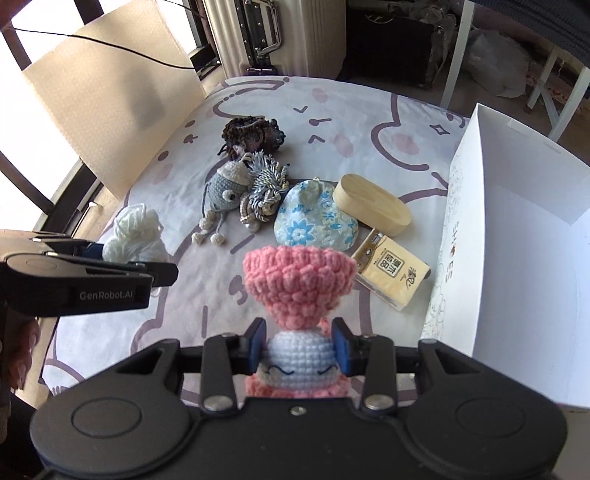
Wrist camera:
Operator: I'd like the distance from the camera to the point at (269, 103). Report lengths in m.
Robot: 0.440
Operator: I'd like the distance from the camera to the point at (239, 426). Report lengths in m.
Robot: 0.048
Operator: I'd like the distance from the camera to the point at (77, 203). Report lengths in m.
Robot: 0.382
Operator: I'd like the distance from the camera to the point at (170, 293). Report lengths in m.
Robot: 0.299
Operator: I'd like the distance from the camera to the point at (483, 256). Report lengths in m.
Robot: 0.161
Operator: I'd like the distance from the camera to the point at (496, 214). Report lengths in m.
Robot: 0.306
